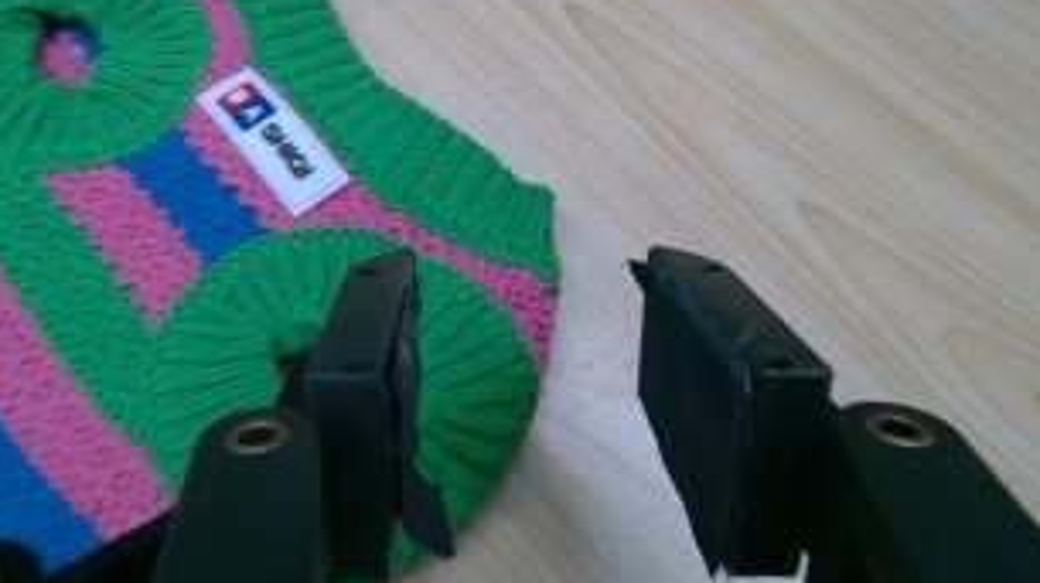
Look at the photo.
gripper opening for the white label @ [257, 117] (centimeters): 1.4
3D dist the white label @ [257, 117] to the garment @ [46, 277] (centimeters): 5.3
